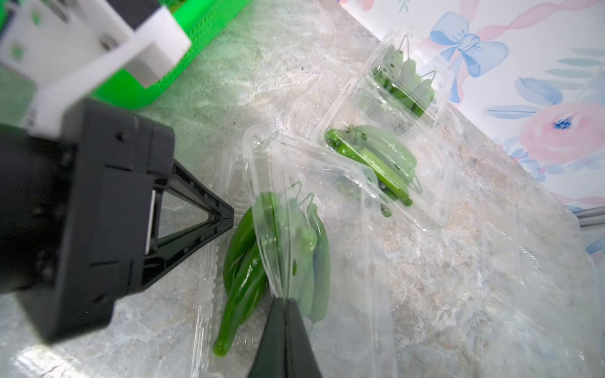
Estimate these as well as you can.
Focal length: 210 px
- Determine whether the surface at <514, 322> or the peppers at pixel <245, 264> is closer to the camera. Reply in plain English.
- The peppers at pixel <245, 264> is in front.
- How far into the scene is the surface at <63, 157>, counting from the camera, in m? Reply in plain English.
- 0.07 m, roughly.
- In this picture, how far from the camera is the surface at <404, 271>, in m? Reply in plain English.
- About 0.28 m from the camera.
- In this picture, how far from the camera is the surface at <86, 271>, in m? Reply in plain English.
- Depth: 0.06 m.
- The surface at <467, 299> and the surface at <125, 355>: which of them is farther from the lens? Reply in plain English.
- The more distant is the surface at <467, 299>.
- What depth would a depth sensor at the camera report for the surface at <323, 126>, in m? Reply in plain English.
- It's about 0.31 m away.
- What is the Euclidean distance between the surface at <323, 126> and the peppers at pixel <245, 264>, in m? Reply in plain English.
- Approximately 0.22 m.
